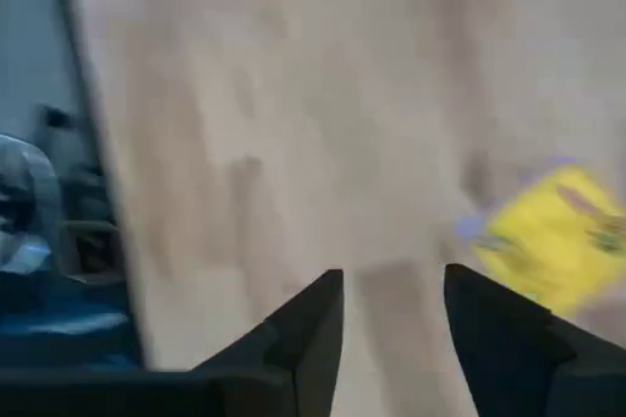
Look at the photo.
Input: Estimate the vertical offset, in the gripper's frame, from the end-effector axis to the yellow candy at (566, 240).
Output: 1.5 inches down
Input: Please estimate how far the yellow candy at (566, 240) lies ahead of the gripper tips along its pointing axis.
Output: 4.8 inches
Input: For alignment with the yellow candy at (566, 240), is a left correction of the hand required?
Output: No
